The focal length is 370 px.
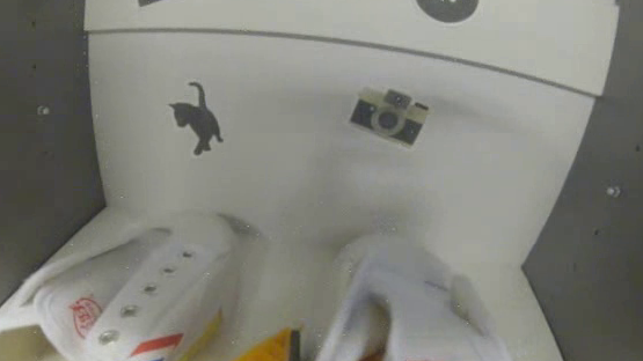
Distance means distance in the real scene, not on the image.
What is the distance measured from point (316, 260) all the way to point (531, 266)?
16.2 centimetres

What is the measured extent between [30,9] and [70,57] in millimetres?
55

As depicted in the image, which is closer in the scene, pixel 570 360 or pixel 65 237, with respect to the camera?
pixel 570 360

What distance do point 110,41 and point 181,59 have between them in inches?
2.31

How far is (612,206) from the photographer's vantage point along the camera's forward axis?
0.163 m

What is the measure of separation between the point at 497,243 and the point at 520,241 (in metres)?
0.019

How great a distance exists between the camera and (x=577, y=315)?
0.169 meters

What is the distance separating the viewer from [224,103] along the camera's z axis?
22.2 centimetres

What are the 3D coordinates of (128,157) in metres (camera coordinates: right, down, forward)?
(-0.144, -0.020, 0.252)

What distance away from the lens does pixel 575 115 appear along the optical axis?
7.73 inches

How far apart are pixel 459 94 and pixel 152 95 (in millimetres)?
194

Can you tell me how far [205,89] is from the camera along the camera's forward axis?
21.9 cm

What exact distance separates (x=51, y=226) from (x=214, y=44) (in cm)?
18.1

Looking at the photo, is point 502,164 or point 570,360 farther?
point 502,164

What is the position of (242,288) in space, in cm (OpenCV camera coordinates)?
(-4.9, 7.8, 22.2)

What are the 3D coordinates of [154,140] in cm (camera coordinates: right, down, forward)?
(-11.6, -3.2, 24.2)

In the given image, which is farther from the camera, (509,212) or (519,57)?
(509,212)

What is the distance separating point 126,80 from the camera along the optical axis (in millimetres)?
220

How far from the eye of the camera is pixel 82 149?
0.236m

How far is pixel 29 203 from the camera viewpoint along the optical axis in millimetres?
186

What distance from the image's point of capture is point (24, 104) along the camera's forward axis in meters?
0.168
